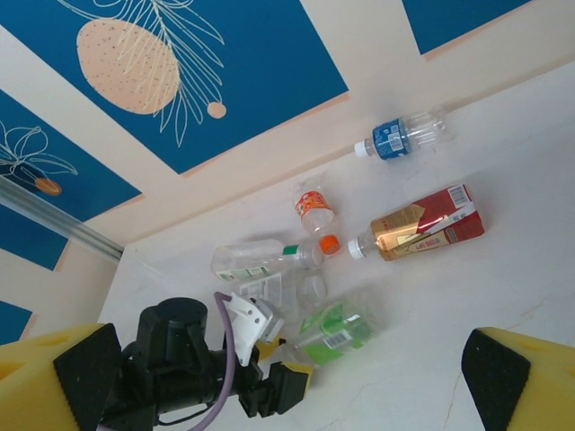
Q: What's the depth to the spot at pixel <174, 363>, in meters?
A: about 0.366 meters
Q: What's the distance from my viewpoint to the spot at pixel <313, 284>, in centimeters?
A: about 54.0 centimeters
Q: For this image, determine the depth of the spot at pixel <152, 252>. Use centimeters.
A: about 92.3 centimeters
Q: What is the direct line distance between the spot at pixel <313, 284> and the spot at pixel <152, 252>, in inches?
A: about 21.6 inches
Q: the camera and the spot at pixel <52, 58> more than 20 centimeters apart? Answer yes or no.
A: yes
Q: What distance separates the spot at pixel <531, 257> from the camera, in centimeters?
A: about 43.0 centimeters
